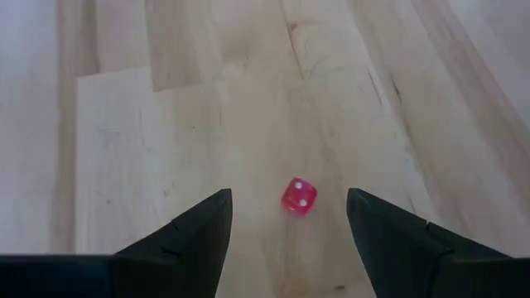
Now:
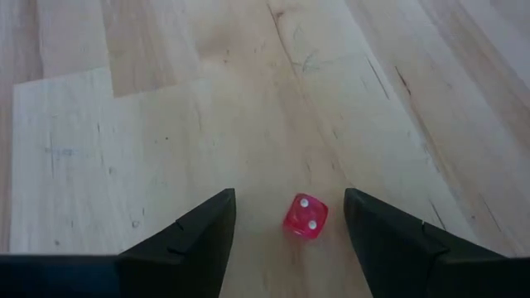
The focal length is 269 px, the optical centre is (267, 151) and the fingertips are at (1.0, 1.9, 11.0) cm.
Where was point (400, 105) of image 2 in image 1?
[390, 110]
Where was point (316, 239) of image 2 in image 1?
[306, 214]
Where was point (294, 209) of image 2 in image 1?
[290, 190]
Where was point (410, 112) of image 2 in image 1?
[399, 116]
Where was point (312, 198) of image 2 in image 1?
[305, 182]
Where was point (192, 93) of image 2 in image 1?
[215, 91]
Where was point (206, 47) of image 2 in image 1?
[229, 53]
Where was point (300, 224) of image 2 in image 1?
[293, 202]
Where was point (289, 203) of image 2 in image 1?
[286, 185]
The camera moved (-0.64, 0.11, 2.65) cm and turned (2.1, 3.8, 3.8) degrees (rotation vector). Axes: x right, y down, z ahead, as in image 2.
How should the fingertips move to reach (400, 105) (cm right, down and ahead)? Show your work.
Same point in image 1: (390, 110)
Lens distortion: small
Corrected for the turn = (390, 110) rotated by (-2.1, -3.8, -3.8) degrees = (366, 114)
Parallax in x = 366 - 400 = -34 px
Pixels from centre = 366 - 267 = 99 px
Depth = (focal length × move right - pixels from centre × move ahead) / parallax = (269 × (-0.64) - 99 × 2.65) / (-34) = (-172.16 - 262.35) / (-34) = -434.51 / (-34) = 12.8 cm
Right of the camera = (x - centre x) × depth / focal length = (400 - 267) × 12.8 / 269 = 6.3 cm
Down from the camera = (y - centre y) × depth / focal length = (105 - 151) × 12.8 / 269 = -2.2 cm
Offset = (right, down, depth) - fingertips = (6.3, -2.2, 12.8) - (1.0, 1.9, 11.0) = (5.3, -4.1, 1.8) cm
Is that point where the fingertips would close? no
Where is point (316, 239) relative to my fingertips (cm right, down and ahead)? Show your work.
Same point in image 1: (306, 214)
Lens distortion: small
Corrected for the turn = (306, 214) rotated by (-2.1, -3.8, -3.8) degrees = (293, 222)
Parallax in x = 293 - 316 = -23 px
Pixels from centre = 293 - 267 = 26 px
Depth = (focal length × move right - pixels from centre × move ahead) / parallax = (269 × (-0.64) - 26 × 2.65) / (-23) = (-172.16 - 68.9) / (-23) = -241.06 / (-23) = 10.5 cm
Right of the camera = (x - centre x) × depth / focal length = (316 - 267) × 10.5 / 269 = 1.9 cm
Down from the camera = (y - centre y) × depth / focal length = (239 - 151) × 10.5 / 269 = 3.4 cm
Offset = (right, down, depth) - fingertips = (1.9, 3.4, 10.5) - (1.0, 1.9, 11.0) = (0.9, 1.5, -0.5) cm
Is that point where the fingertips would close? maybe
